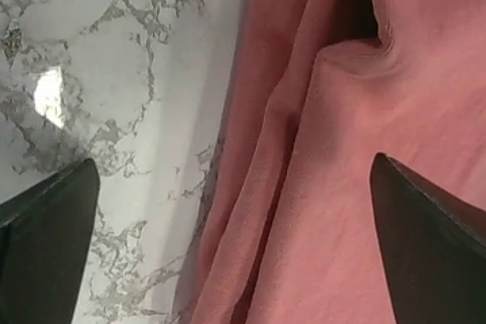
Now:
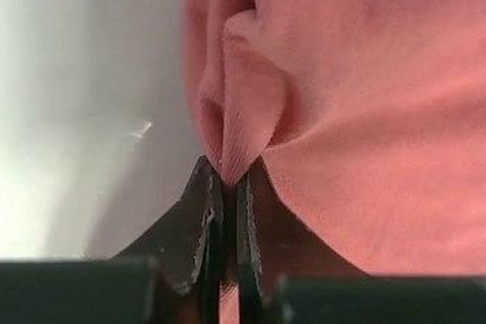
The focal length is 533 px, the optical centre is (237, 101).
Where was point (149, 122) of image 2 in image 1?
moved
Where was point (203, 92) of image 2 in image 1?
moved
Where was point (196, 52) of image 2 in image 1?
moved
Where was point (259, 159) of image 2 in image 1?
moved
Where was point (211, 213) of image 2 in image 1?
on the gripper
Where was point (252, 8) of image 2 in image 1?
moved
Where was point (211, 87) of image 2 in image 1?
moved
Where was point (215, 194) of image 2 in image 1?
on the gripper
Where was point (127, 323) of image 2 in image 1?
on the gripper
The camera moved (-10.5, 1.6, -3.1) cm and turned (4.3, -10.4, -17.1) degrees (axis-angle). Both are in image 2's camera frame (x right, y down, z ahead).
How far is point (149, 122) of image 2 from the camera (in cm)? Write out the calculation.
In image 1: it moved, so can't triangulate
Depth by eye: about 15.0 cm
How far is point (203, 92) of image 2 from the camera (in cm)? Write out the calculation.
In image 1: it moved, so can't triangulate
Depth by eye: about 13.4 cm
